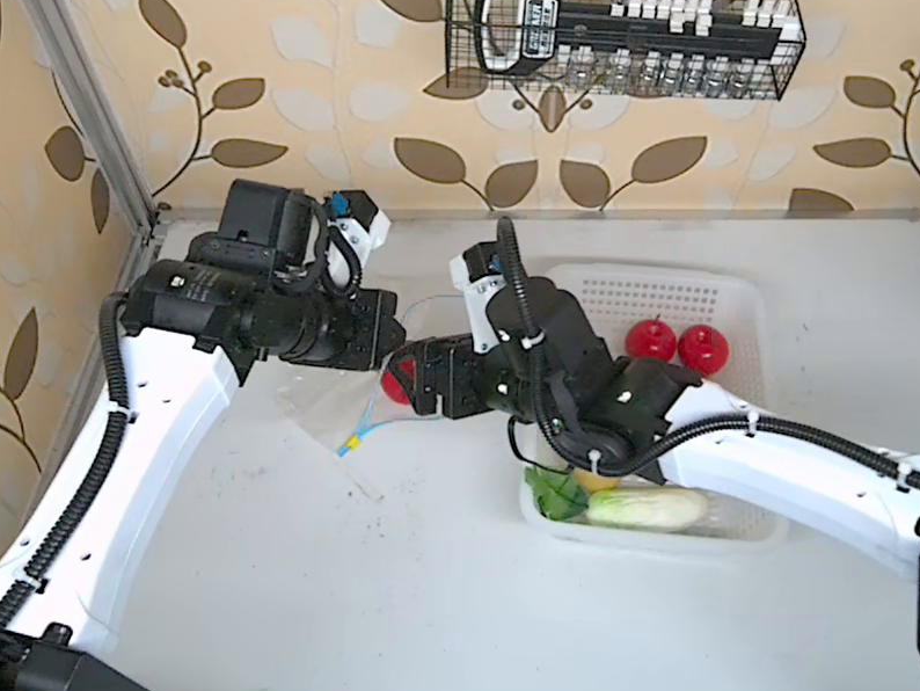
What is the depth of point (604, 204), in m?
1.257
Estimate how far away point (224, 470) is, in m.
0.973
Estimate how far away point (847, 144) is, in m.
1.165
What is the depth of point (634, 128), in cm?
113.6
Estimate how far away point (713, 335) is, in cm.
103.6
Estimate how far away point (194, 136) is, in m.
1.163
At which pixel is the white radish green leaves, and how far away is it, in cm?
(556, 497), 87.6 cm
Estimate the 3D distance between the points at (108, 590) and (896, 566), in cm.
43.2
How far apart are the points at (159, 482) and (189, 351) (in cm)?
7.6
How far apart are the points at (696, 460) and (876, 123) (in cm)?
76.8
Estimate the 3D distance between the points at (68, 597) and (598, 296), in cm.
72.1
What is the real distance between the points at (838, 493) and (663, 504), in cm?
40.0
